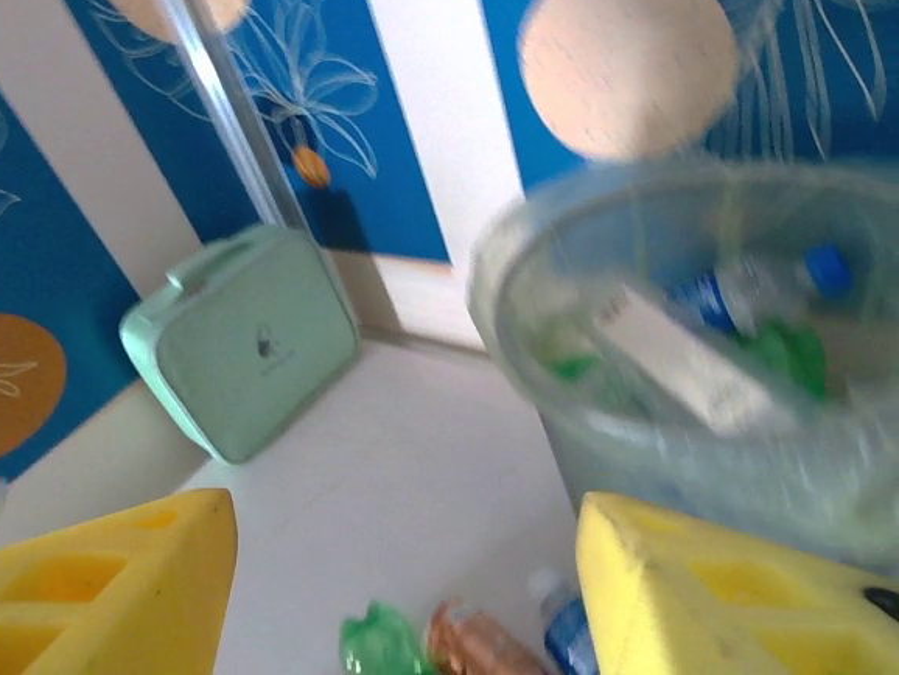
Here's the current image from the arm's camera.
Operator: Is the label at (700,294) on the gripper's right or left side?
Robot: right
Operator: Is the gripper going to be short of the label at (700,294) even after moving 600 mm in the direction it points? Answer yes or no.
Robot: no
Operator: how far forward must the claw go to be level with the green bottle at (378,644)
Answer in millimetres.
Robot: 217 mm
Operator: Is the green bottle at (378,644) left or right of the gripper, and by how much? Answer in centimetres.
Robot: left: 1.8 cm
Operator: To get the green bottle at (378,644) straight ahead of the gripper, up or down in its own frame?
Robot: down
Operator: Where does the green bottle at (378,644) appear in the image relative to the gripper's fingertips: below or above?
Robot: below
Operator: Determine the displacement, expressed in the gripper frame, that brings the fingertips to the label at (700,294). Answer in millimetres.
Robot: right: 214 mm, down: 121 mm and forward: 329 mm
